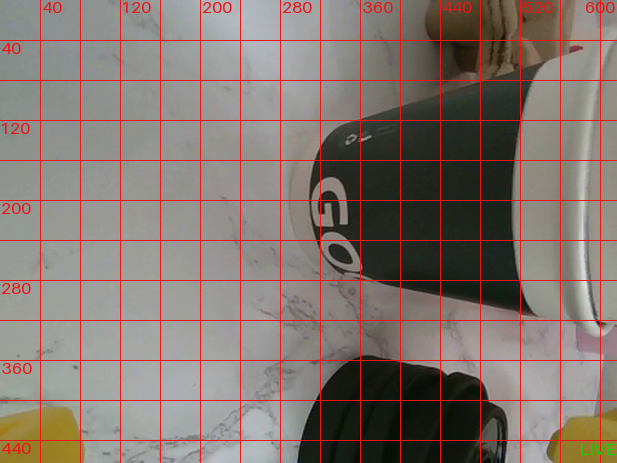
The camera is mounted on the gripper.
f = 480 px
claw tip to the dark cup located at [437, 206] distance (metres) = 0.08
